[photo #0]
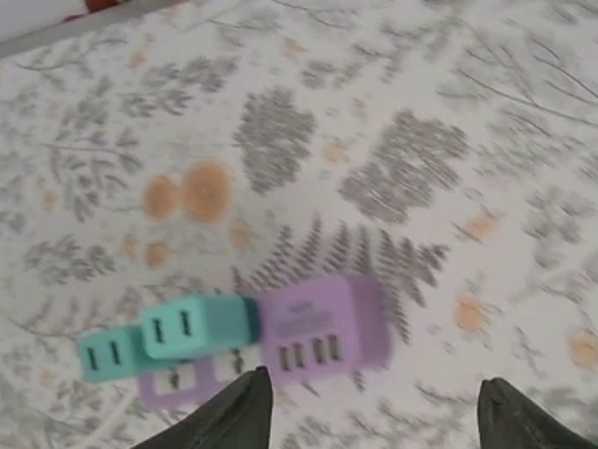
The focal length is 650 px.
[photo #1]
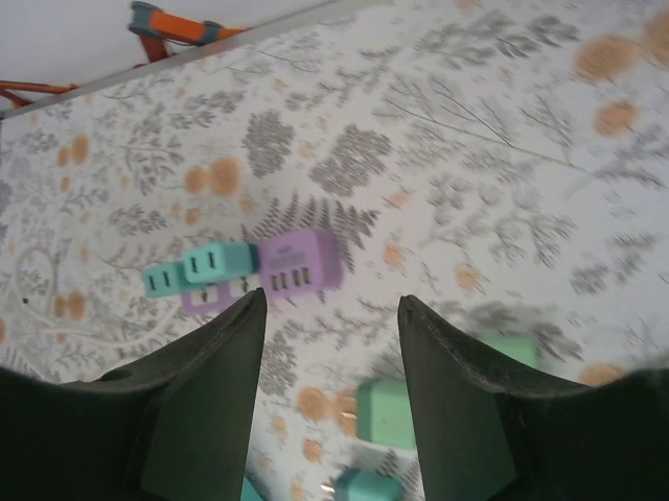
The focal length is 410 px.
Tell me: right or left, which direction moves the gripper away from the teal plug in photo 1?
right

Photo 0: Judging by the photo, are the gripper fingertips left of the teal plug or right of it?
right

